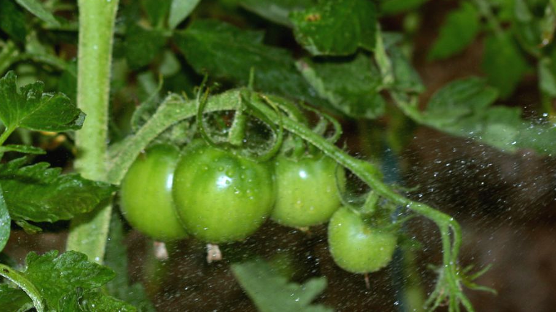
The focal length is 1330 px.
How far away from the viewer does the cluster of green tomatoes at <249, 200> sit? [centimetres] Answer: 53 centimetres
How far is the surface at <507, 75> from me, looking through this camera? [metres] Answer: 0.73 metres
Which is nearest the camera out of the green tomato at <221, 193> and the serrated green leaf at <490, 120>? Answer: The green tomato
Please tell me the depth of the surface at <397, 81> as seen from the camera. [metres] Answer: 0.65 metres
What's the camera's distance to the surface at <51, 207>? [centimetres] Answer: 50 centimetres
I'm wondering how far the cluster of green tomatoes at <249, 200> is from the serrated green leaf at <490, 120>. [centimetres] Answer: 17 centimetres
